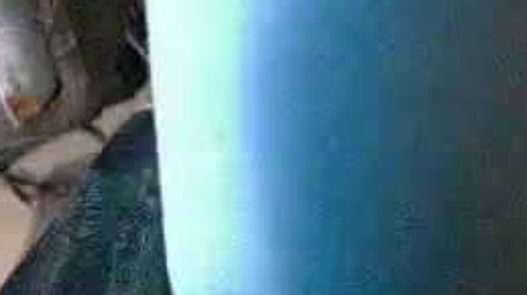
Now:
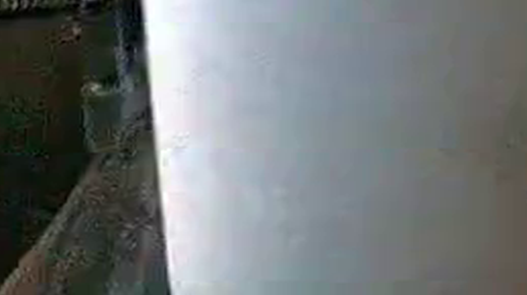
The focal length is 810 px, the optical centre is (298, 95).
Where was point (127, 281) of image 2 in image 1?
on the gripper
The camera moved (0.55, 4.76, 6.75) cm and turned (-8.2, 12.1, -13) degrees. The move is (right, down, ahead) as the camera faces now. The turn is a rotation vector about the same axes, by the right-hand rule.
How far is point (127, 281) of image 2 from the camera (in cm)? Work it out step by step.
Same point in image 1: it moves with the camera, so can't triangulate
Depth by eye ≈ 6.8 cm
